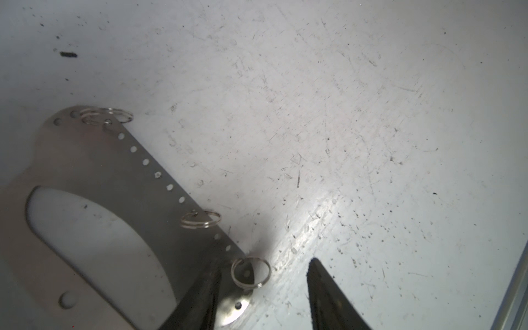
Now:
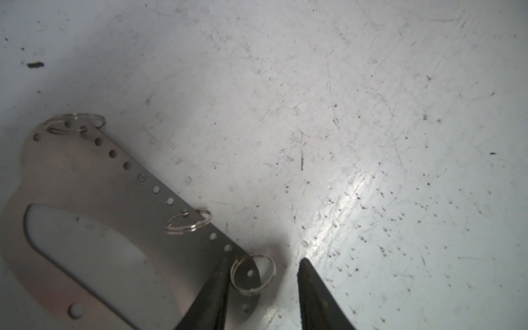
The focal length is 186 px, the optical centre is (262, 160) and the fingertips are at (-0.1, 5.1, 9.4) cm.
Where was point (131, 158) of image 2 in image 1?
[150, 155]
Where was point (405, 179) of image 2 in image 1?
[374, 205]
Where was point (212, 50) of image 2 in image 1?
[235, 75]
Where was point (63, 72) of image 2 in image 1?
[96, 67]
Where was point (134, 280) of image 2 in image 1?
[135, 272]
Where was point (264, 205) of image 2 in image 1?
[264, 213]
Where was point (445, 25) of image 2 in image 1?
[408, 93]
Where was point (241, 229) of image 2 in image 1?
[242, 232]
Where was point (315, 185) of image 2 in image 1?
[307, 201]
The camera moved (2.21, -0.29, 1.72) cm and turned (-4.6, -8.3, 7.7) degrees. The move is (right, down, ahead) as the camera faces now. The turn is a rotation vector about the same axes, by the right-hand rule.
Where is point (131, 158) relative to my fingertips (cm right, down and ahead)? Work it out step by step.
Same point in image 1: (150, 155)
Lens distortion: small
With the camera's turn undone = (150, 155) rotated by (4.6, 8.3, -7.7) degrees = (183, 153)
Disparity in x = 183 − 131 = 52 px
Pixels from centre = 183 − 262 = -79 px
Depth = (focal length × move right − pixels from centre × move ahead) ÷ disparity = (186 × 2.21 − (-79) × 1.72) ÷ 52 = (411.06 − (-135.88)) ÷ 52 = 546.94 ÷ 52 = 10.5 cm
Right of the camera = (x − centre x) × depth ÷ focal length = (131 − 262) × 10.5 ÷ 186 = -7.4 cm
Down from the camera = (y − centre y) × depth ÷ focal length = (158 − 160) × 10.5 ÷ 186 = -0.1 cm
From the fingertips = (right, down, depth) − fingertips = (-7.4, -0.1, 10.5) − (-0.1, 5.1, 9.4) = (-7.3, -5.2, 1.1) cm
Between the fingers? no
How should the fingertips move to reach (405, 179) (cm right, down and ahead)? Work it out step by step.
Same point in image 1: (374, 205)
Lens distortion: small
With the camera's turn undone = (374, 205) rotated by (4.6, 8.3, -7.7) degrees = (417, 175)
Disparity in x = 417 − 405 = 12 px
Pixels from centre = 417 − 262 = 155 px
Depth = (focal length × move right − pixels from centre × move ahead) ÷ disparity = (186 × 2.21 − 155 × 1.72) ÷ 12 = (411.06 − 266.6) ÷ 12 = 144.46 ÷ 12 = 12.0 cm
Right of the camera = (x − centre x) × depth ÷ focal length = (405 − 262) × 12.0 ÷ 186 = 9.2 cm
Down from the camera = (y − centre y) × depth ÷ focal length = (179 − 160) × 12.0 ÷ 186 = 1.2 cm
From the fingertips = (right, down, depth) − fingertips = (9.2, 1.2, 12.0) − (-0.1, 5.1, 9.4) = (9.3, -3.9, 2.6) cm
Between the fingers? no
